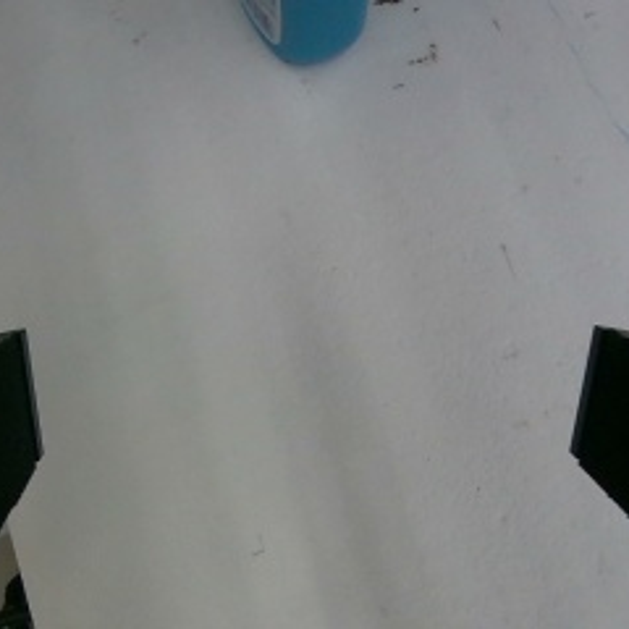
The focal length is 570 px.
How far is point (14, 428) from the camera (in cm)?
9.3
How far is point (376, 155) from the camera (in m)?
0.25
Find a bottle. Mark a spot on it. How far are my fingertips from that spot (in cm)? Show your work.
Where the fingertips would meet: at (288, 347), depth ≈ 11.2 cm
Bottle: at (305, 27), depth ≈ 23.4 cm
Forward = object depth - fingertip depth = 23.4 - 11.2 = 12.2 cm
Right of the fingertips ≈ 1.7 cm
Down from the fingertips ≈ -12.4 cm
Distance = √(forward² + right² + down²) = √(12.2² + 1.7² + (-12.4)²) = 17.5 cm
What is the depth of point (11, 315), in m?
0.26
